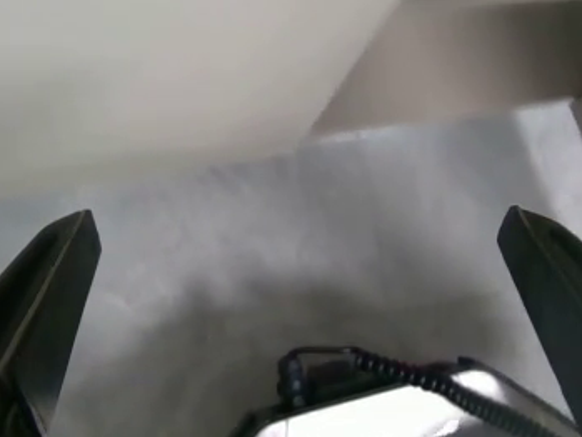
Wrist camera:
The camera depth at the point at [552, 12] is seventy-six centimetres.
From where the picture was taken, the point at [306, 297] is about seventy-seven centimetres away.
Seen from the camera, the point at [222, 84] lies at a depth of forty-one centimetres.
Relative to the camera, the point at [519, 10] sits at a depth of seventy-six centimetres.
From the point at [552, 12] to the point at [519, 10] it is four centimetres.
Of the point at [202, 20] and the point at [471, 222], the shallower in depth is the point at [202, 20].
